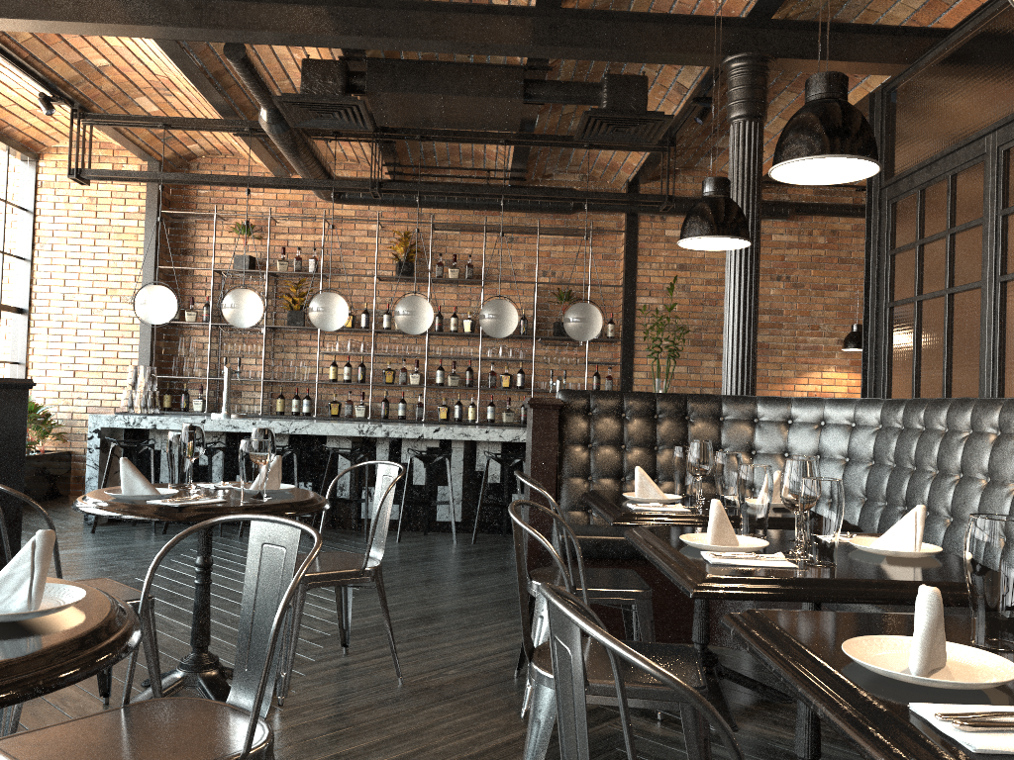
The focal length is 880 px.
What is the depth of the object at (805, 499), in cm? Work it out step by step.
Edges: (796, 455), (806, 555)
Physical size ≈ 28.3 cm
Apparent size = √((806 - 796)² + (555 - 455)²) = 100 px
Depth = focal length · physical size / apparent size = 880 · 28.3 / 100 = 249.0 cm
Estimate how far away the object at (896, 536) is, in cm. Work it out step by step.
Edges: (850, 541), (926, 512)
Physical size ≈ 21.8 cm
Apparent size = √((926 - 850)² + (541 - 512)²) = 81 px
Depth = focal length · physical size / apparent size = 880 · 21.8 / 81 = 236.8 cm
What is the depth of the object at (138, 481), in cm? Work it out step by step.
Edges: (119, 461), (178, 491)
Physical size ≈ 22.3 cm
Apparent size = √((178 - 119)² + (491 - 461)²) = 66 px
Depth = focal length · physical size / apparent size = 880 · 22.3 / 66 = 297.3 cm
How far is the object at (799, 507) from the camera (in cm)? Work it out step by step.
Edges: (799, 455), (799, 559)
Physical size ≈ 26.9 cm
Apparent size = 559 - 455 = 104 px
Depth = focal length · physical size / apparent size = 880 · 26.9 / 104 = 227.6 cm
